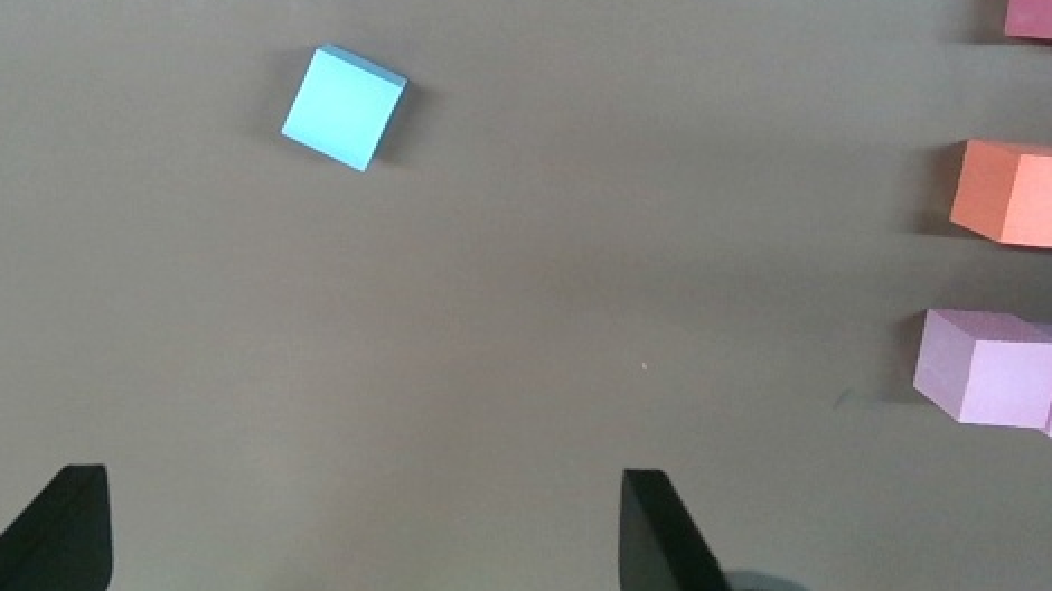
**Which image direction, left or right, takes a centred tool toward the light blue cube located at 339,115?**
left

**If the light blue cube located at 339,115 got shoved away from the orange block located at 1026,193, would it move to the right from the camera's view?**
no

